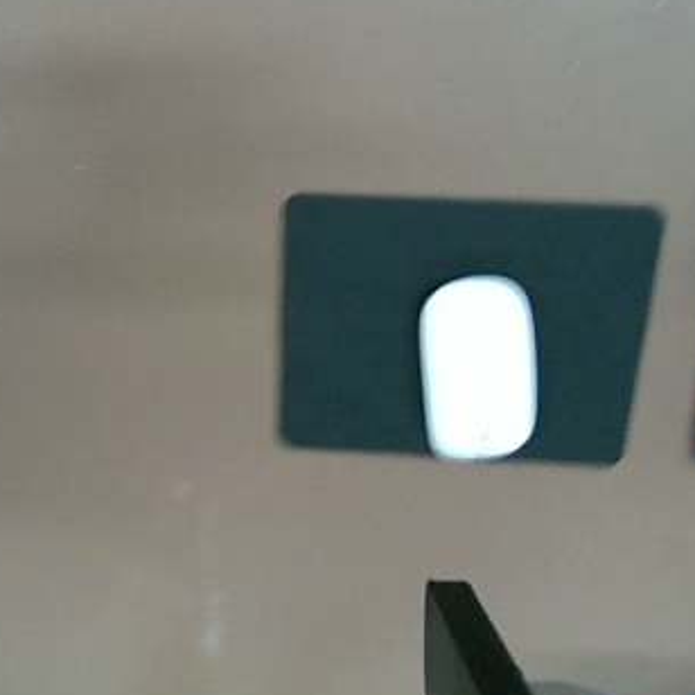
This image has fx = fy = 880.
To fit around the white oval mouse, the fingers should spread 6.3cm.
